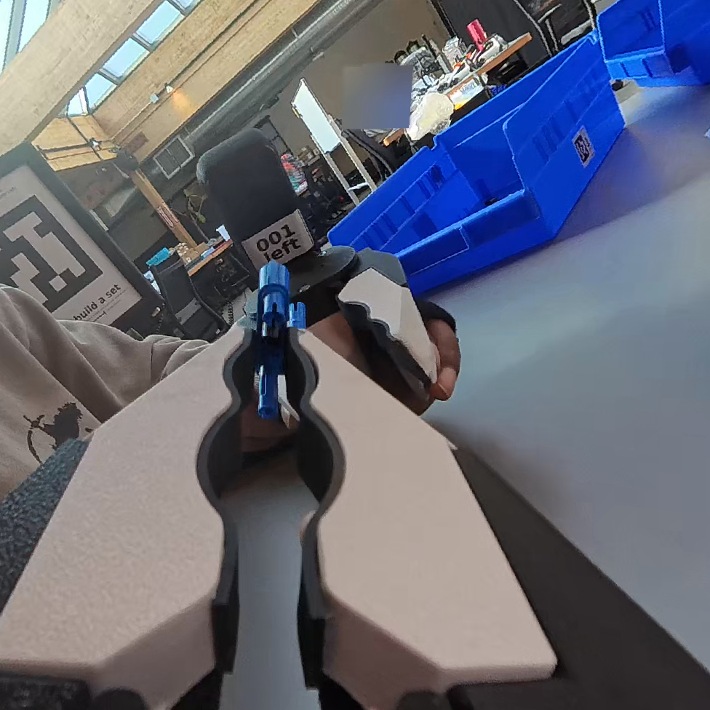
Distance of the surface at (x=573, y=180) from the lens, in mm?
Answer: 565 mm
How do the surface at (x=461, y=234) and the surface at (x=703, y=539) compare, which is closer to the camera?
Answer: The surface at (x=703, y=539)
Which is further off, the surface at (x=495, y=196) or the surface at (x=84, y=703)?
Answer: The surface at (x=495, y=196)
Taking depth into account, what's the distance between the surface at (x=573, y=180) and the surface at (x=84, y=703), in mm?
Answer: 584 mm
